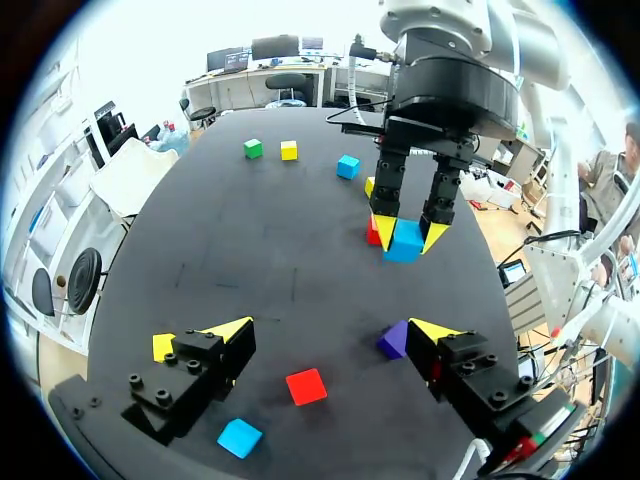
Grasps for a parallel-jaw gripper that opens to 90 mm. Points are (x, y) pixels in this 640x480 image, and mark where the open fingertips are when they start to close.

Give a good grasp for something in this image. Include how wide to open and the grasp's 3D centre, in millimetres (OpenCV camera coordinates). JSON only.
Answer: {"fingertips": [[282, 392], [331, 378]], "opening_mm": 52, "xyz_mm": [-23, 140, 174]}

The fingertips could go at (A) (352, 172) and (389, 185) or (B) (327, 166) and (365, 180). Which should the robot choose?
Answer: B

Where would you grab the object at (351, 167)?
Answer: [[334, 167], [361, 176]]

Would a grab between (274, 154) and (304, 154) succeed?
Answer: Yes

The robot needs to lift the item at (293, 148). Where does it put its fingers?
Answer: [[278, 154], [300, 154]]

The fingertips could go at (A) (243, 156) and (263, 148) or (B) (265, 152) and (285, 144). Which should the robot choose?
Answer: A

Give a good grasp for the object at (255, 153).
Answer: [[239, 159], [265, 146]]

